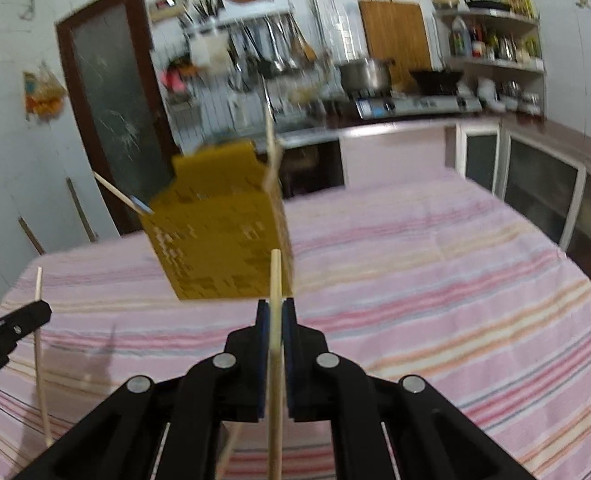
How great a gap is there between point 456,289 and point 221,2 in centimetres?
164.9

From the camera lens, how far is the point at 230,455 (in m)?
0.17

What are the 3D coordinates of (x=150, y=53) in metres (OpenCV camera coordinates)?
(-0.798, -1.057, 1.158)

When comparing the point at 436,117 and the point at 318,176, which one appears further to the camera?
the point at 318,176

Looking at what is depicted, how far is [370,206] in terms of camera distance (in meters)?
0.45

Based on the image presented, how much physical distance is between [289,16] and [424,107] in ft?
2.78

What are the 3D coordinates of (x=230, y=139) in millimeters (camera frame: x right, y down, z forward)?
(-294, -461, 1201)

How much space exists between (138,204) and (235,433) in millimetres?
246

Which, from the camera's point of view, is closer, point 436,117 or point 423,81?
point 436,117

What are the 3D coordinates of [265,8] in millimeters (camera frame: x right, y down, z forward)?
(-131, -1219, 1093)

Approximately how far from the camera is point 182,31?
111.8 cm

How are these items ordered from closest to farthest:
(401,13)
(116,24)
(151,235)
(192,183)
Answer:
(151,235) → (192,183) → (116,24) → (401,13)

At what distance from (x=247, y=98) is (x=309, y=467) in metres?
1.54

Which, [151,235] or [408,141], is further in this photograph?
[408,141]

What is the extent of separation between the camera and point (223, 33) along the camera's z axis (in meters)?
1.10

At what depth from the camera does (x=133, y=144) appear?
4.736 feet

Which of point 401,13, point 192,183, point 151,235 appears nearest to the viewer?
point 151,235

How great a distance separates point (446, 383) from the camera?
0.19 metres

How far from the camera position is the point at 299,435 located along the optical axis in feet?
0.59

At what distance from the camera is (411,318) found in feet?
0.83

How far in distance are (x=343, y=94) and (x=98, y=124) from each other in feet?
4.89

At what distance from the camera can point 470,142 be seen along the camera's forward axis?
1.10 metres

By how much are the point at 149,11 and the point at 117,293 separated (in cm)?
159.3
